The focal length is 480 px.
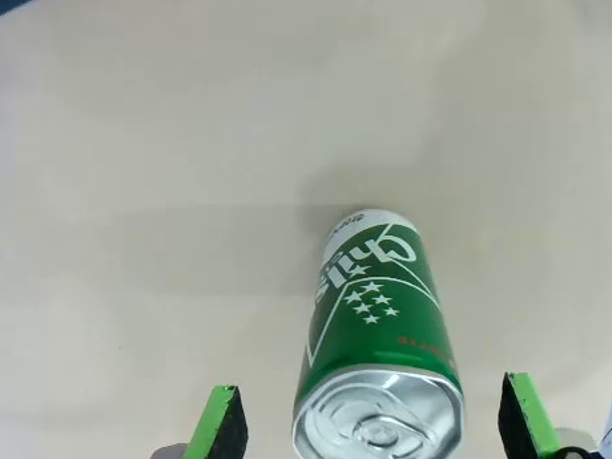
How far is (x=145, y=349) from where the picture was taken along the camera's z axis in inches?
13.18

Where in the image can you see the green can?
(375, 341)

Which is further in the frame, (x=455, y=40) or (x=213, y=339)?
(x=213, y=339)

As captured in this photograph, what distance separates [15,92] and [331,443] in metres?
0.304

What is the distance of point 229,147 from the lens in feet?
0.896

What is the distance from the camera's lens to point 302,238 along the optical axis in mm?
284

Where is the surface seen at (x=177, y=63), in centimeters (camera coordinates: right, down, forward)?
(-7.4, -9.5, 26.2)

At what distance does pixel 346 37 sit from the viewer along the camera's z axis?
0.241 meters

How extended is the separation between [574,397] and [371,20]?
27.9cm

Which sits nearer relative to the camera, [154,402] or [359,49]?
[359,49]

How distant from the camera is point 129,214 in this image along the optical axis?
0.299 m

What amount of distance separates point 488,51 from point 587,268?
0.141m

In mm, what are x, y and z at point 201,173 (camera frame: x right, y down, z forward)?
(-62, -33, 281)

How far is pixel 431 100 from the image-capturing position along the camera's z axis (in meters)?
0.245

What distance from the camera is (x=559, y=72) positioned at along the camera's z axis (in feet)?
0.741

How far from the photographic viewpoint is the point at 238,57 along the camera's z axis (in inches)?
10.06

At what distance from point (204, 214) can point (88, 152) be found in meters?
0.090
